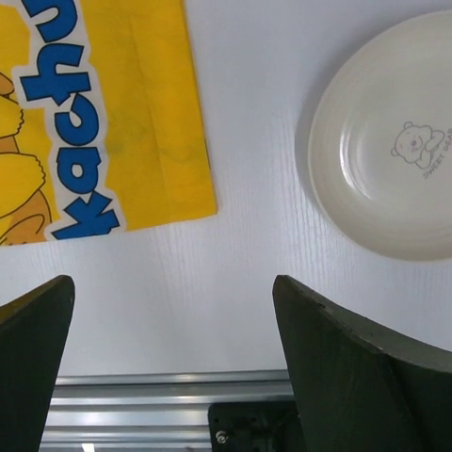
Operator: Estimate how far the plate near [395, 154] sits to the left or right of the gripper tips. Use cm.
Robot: right by 19.1
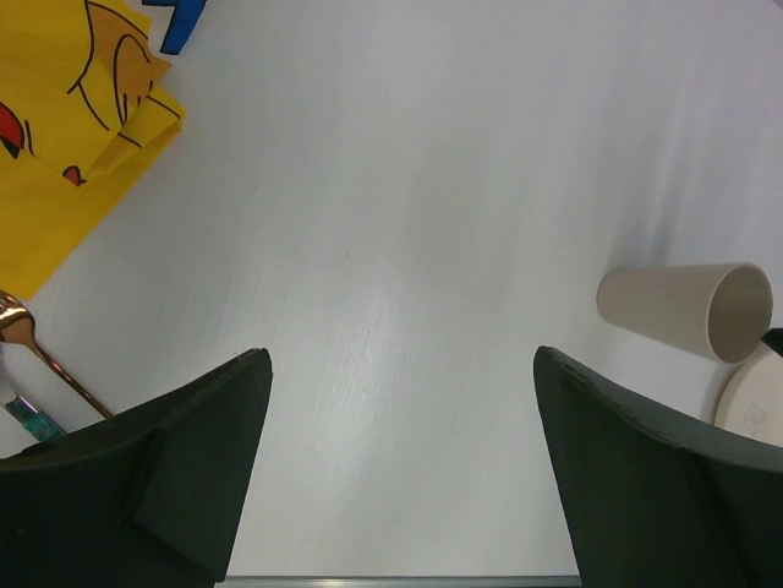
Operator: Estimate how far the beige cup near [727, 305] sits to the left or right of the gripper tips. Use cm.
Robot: right by 30.2
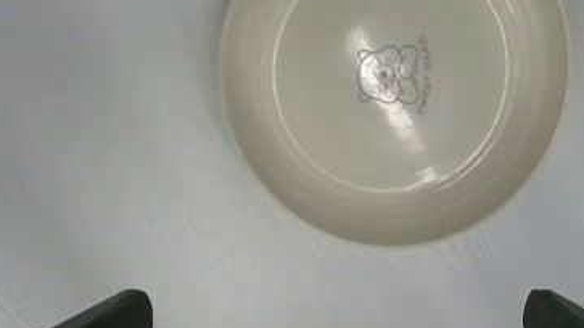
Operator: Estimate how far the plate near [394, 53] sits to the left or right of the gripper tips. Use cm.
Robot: right by 3.0
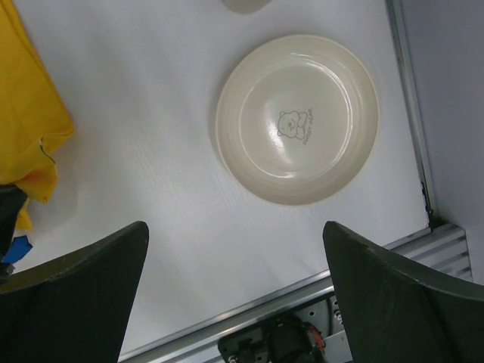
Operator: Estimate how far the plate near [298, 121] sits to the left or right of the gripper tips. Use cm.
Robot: right by 7.4
